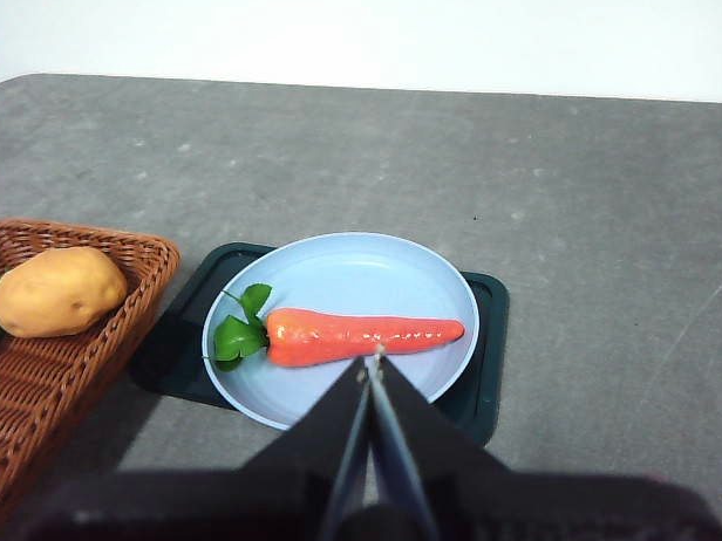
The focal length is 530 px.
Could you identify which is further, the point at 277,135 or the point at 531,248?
the point at 277,135

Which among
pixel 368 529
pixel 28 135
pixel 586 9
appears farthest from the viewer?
pixel 28 135

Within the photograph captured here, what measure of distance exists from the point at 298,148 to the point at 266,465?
0.595 meters

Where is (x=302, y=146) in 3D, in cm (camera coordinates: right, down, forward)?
(-7.1, -15.1, 64.5)

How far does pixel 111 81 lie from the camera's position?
33.27 inches

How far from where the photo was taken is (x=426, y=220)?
516 mm

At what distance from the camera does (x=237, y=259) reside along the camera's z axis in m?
0.483

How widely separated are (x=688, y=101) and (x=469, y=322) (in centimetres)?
50.8

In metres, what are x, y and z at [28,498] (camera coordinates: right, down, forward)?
(-0.201, 0.138, 0.323)

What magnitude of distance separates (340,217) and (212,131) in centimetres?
26.7

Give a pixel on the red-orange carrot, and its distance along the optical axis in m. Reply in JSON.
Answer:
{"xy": [361, 333], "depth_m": 0.364}

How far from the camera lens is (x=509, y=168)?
576 millimetres

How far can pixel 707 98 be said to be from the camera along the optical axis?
0.656 metres

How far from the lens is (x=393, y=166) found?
1.957ft

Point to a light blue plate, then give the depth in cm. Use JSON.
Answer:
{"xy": [339, 271], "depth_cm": 44.5}

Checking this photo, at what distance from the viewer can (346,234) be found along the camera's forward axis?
1.489 ft

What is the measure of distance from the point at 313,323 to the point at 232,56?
22.76 inches

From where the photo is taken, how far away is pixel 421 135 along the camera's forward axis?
647mm

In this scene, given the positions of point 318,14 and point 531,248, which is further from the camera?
point 318,14
